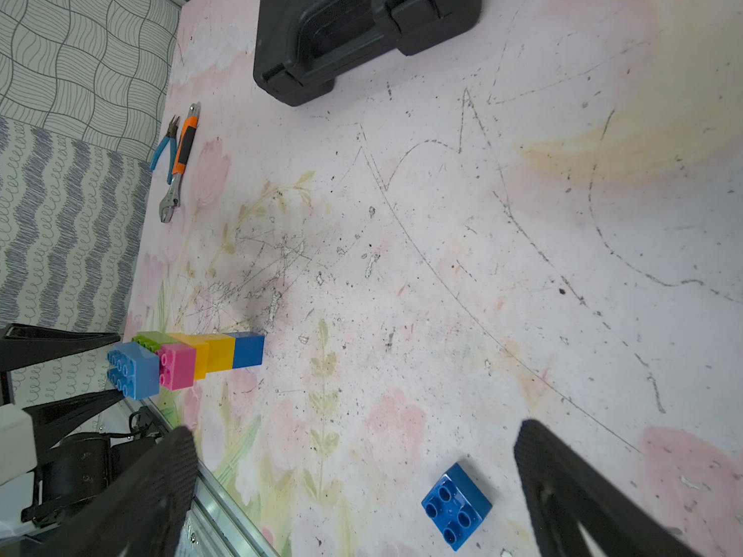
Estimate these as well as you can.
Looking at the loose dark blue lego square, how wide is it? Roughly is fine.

4 centimetres

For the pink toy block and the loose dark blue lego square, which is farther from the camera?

the pink toy block

